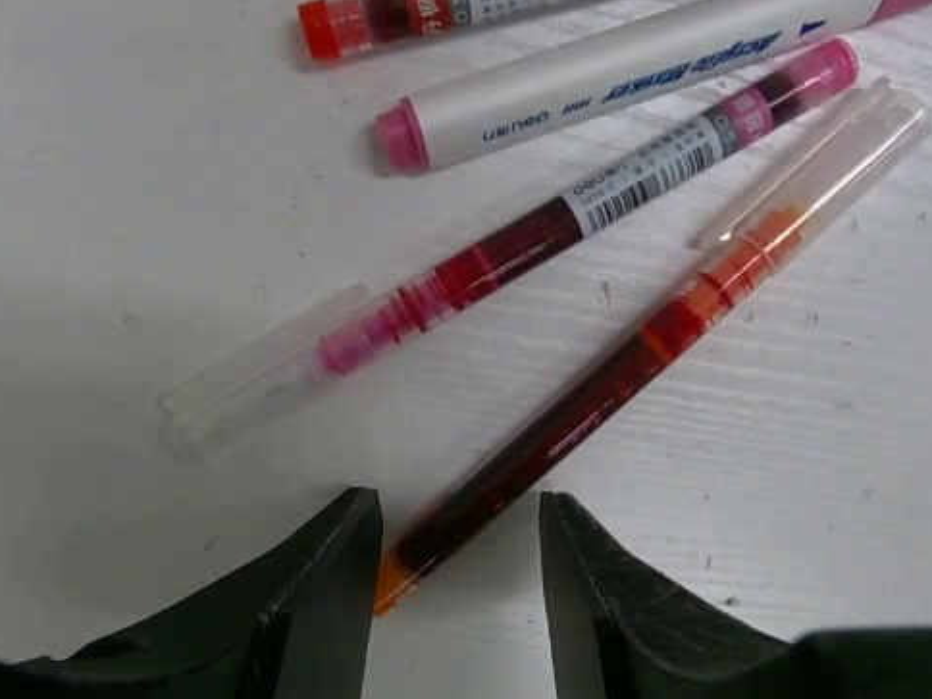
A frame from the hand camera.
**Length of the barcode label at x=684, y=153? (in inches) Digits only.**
1.2

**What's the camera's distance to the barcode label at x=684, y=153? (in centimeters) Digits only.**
14.0

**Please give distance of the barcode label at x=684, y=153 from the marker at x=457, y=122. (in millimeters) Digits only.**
43

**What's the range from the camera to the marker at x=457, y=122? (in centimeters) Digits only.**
13.5

